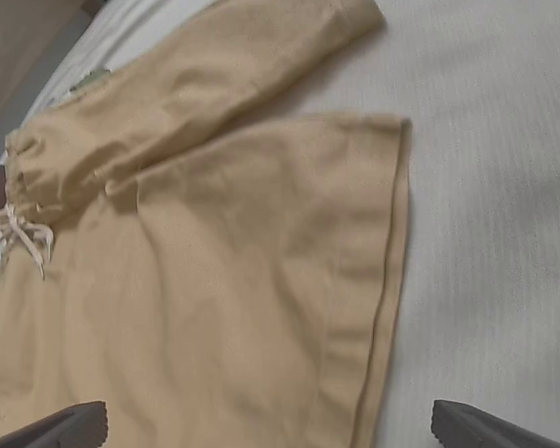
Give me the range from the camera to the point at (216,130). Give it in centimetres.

21.8 cm

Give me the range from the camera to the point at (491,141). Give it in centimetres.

12.4 cm

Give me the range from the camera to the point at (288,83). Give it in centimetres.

20.3 cm

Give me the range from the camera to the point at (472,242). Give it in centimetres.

11.4 cm

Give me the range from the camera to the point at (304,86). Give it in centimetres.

20.6 cm

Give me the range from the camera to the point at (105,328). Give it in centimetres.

21.6 cm

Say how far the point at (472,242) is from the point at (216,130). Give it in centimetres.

16.4 cm

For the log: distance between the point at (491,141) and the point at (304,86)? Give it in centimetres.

11.8 cm

